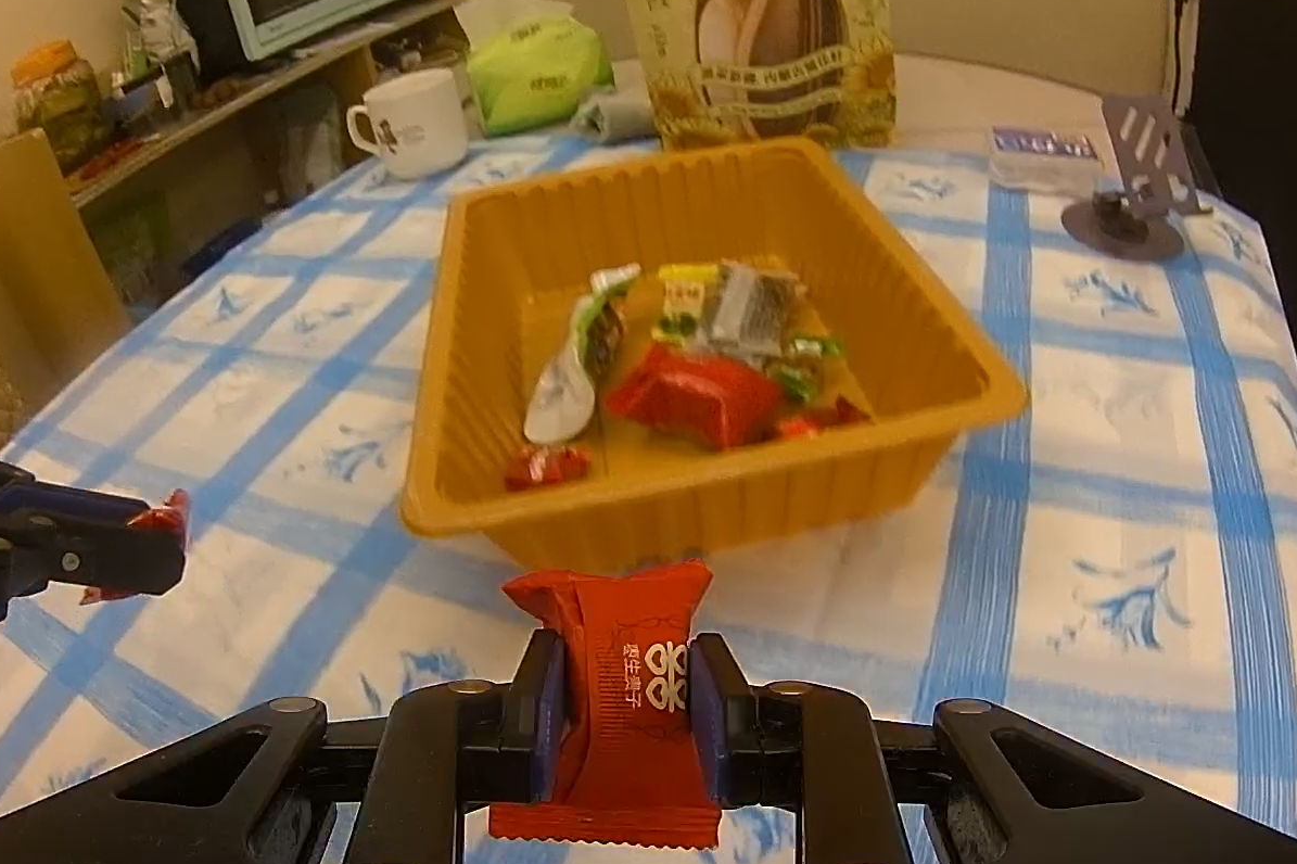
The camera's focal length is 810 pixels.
**Where is the white mug located with respect to the camera? Answer as x, y, z in centimeters, with axes x right, y down, z forward.**
(-18.5, -29.6, 64.0)

**How many centimeters is the red snack packet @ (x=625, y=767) from the camera along each axis? The axes are x right, y down, z forward; give signed x, y, z.**
(0.0, 5.3, 13.1)

